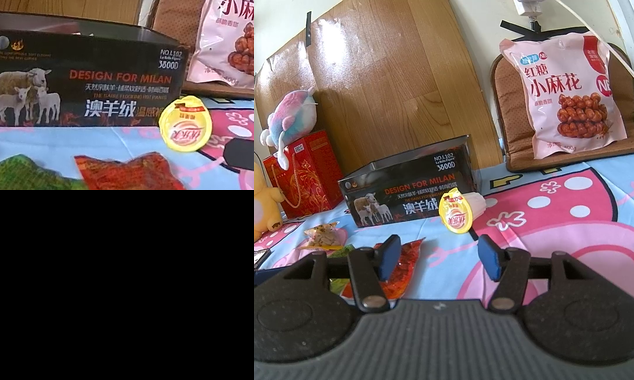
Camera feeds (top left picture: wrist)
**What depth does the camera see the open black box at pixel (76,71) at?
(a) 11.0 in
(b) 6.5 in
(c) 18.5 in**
a

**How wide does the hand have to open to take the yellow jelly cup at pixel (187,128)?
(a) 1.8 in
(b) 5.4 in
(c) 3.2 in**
a

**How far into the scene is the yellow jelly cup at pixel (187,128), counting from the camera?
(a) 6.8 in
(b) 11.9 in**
b

